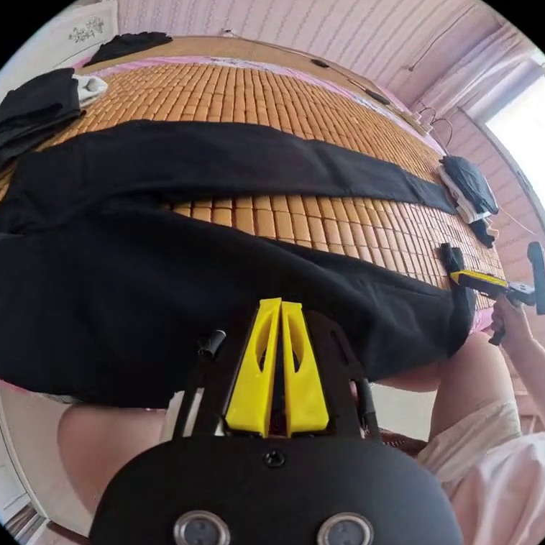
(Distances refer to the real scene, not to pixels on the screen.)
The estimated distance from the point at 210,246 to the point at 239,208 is 3 inches.
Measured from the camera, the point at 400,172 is 16 inches away.
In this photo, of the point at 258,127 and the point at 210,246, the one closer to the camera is the point at 210,246.
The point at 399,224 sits 13 inches from the camera.
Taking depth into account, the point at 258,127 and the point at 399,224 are 12 inches apart.
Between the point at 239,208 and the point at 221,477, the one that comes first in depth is the point at 221,477.
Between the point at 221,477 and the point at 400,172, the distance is 23 inches.
